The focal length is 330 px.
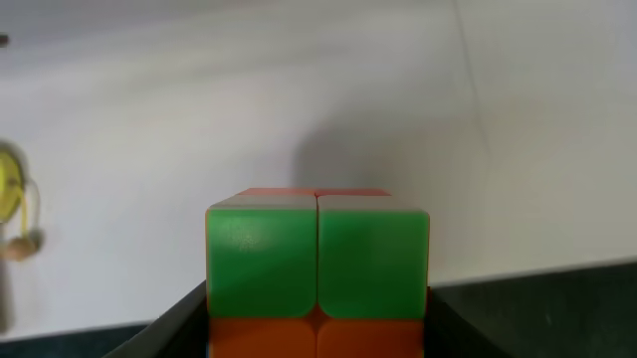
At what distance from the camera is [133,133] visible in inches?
9.55

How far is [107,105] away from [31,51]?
74 millimetres

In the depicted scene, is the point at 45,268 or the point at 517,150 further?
the point at 45,268

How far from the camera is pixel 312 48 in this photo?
23.2cm

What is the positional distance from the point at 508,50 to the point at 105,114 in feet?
0.971

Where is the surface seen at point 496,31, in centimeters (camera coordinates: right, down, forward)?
(12.4, -10.5, 22.4)

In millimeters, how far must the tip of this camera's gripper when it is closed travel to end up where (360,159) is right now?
140

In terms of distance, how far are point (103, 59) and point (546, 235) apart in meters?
0.341

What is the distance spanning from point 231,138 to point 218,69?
5.2cm

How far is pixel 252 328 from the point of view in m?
0.085

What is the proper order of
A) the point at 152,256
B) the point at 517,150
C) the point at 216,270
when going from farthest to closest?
the point at 152,256
the point at 517,150
the point at 216,270

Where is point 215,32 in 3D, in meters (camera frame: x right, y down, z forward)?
(-0.073, -0.108, 0.234)

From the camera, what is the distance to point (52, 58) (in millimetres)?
247

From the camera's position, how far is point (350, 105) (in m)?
0.228

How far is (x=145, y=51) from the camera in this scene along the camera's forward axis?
9.61 inches

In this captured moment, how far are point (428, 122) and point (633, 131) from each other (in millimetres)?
130

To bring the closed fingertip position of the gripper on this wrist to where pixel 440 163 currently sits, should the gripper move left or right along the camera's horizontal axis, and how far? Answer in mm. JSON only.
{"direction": "right", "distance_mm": 83}

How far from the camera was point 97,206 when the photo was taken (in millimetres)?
246

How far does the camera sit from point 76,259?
0.806ft

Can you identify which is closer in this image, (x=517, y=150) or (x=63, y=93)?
(x=517, y=150)

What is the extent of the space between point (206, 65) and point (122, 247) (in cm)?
14.9

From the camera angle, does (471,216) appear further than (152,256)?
No

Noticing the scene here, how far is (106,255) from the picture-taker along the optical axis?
0.244 metres

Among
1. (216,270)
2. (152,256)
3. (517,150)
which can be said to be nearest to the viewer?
(216,270)

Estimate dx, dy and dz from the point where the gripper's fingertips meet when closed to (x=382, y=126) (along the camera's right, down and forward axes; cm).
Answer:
(4.5, -7.3, 12.8)

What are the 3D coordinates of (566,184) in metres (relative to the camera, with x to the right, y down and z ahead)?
(0.165, 0.001, 0.213)

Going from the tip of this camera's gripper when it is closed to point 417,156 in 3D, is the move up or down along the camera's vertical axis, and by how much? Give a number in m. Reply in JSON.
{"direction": "up", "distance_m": 0.052}
